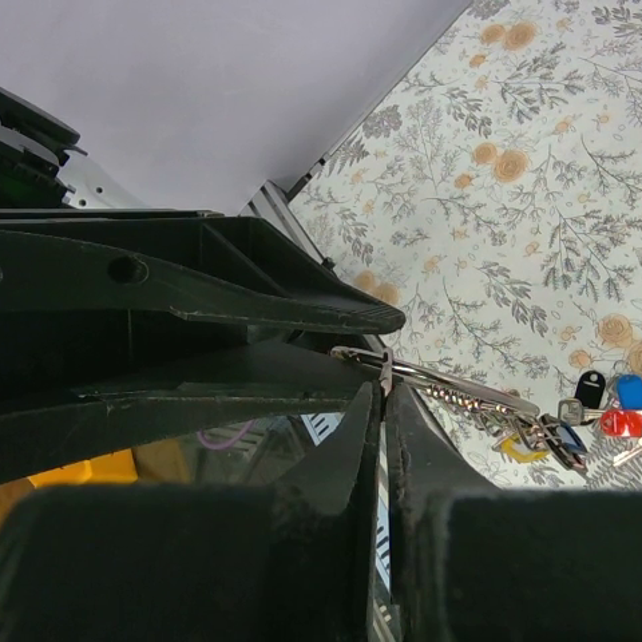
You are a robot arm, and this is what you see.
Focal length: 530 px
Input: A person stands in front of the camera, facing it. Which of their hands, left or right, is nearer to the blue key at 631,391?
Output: Left
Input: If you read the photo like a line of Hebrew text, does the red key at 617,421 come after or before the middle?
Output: Before
